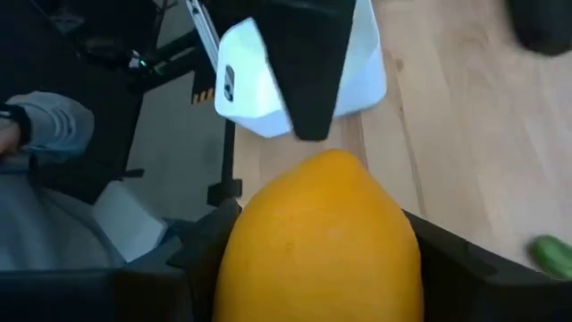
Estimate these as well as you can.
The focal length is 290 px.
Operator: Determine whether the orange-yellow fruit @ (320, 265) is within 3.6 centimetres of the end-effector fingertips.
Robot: no
